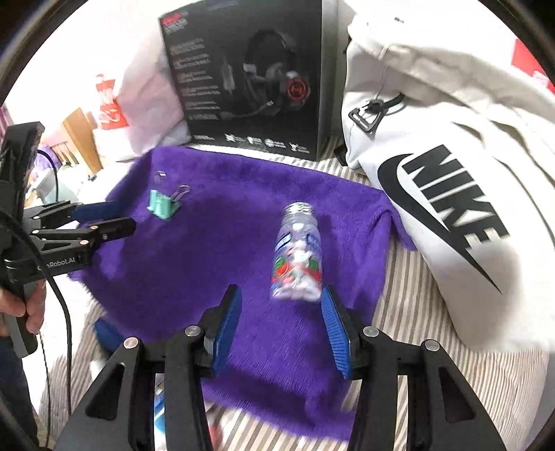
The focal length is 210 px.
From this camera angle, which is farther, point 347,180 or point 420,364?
point 347,180

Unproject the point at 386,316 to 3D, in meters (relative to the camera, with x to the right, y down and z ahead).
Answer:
(0.089, 0.068, 0.157)

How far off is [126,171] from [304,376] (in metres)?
0.412

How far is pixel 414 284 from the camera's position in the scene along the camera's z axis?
0.169 m

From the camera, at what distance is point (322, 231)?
19.8 centimetres

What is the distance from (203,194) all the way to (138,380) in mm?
217

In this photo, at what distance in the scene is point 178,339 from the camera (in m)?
0.067

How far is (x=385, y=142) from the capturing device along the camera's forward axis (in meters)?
0.160

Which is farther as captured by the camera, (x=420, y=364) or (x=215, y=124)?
(x=215, y=124)

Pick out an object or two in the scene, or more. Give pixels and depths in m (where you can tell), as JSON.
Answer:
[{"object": "cloth", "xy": [207, 250], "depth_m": 0.196}, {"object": "striped bed cover", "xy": [426, 315], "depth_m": 0.151}, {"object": "small clear plastic bottle", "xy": [298, 255]}, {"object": "white Nike bag", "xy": [451, 207], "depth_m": 0.114}]

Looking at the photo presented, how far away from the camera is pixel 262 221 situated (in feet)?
0.688

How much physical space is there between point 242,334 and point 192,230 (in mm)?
118

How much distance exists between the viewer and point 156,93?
21.4 centimetres

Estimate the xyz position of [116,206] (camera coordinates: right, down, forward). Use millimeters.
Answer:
(-204, -36, 202)

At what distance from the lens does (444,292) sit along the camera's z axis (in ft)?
0.462

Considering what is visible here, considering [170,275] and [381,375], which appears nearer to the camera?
[381,375]

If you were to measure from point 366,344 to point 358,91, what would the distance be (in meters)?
0.224

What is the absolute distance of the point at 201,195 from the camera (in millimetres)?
235
